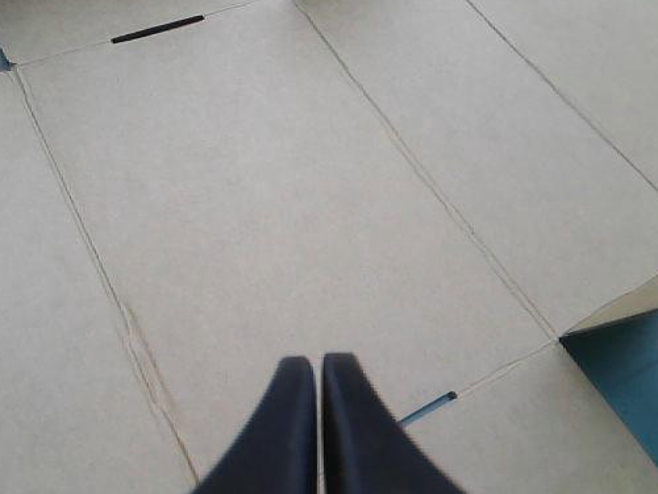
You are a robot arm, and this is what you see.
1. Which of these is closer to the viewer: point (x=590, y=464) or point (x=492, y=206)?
point (x=590, y=464)
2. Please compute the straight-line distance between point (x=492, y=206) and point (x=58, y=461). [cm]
25.9
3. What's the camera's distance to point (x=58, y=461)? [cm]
28.3
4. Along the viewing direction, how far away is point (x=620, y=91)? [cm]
43.8
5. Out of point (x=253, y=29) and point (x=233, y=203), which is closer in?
point (x=233, y=203)
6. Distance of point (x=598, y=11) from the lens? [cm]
47.8
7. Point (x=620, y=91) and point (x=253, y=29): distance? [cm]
24.7
